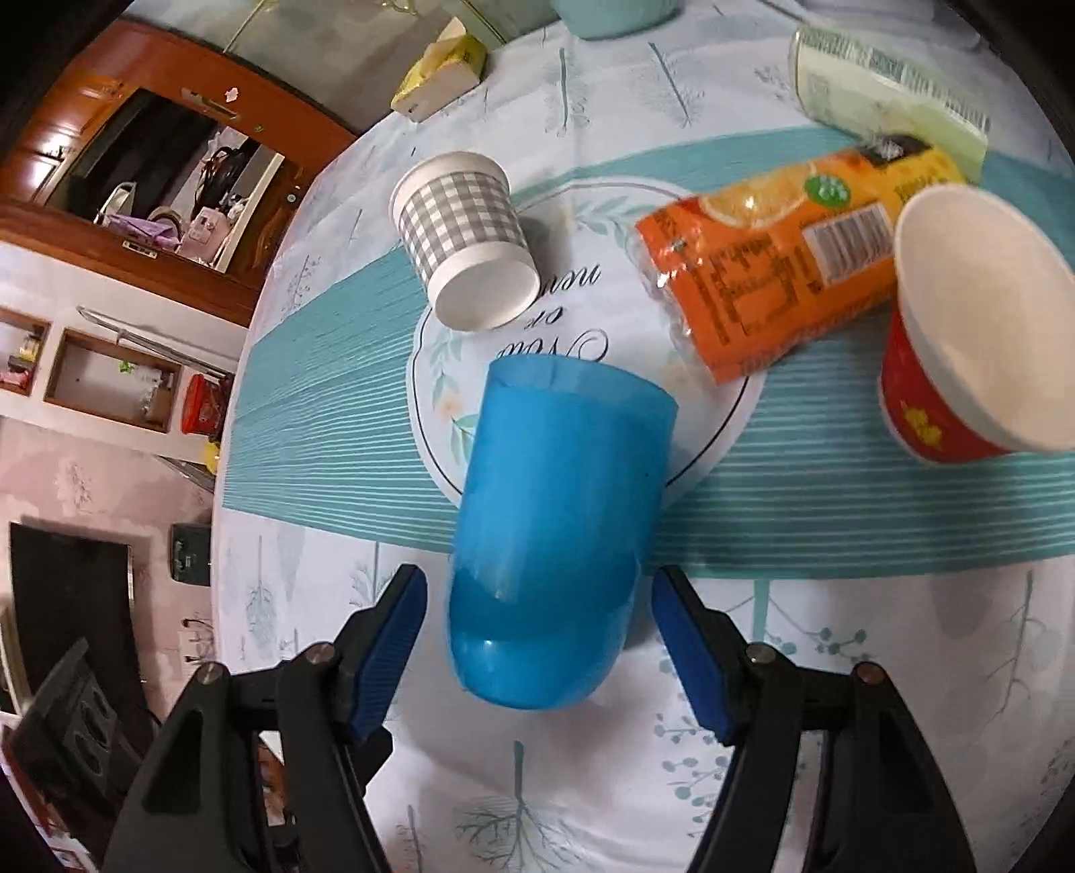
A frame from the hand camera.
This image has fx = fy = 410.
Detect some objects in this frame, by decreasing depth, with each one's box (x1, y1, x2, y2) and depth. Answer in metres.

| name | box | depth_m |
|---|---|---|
| checkered paper cup | [390, 152, 540, 331] | 0.162 |
| blue plastic cup | [449, 355, 678, 709] | 0.103 |
| orange snack package | [636, 135, 965, 383] | 0.091 |

